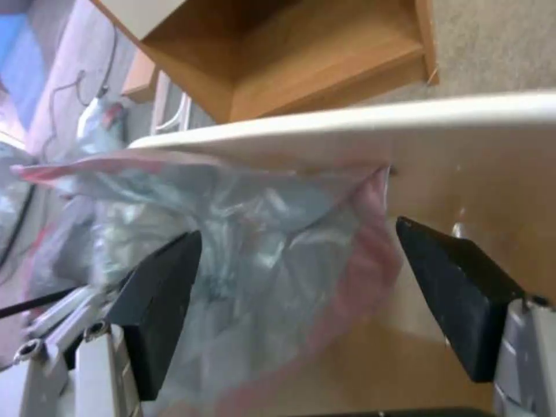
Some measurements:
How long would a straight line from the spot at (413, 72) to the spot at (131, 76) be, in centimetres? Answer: Roughly 94.5 centimetres.
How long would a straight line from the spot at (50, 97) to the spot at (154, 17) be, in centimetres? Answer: Roughly 177.4 centimetres.
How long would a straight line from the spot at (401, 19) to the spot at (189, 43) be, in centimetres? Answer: Roughly 36.6 centimetres.
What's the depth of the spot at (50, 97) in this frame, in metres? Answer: Roughly 1.690 metres.
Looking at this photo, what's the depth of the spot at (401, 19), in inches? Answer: Approximately 16.8 inches.
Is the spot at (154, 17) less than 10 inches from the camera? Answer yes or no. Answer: no
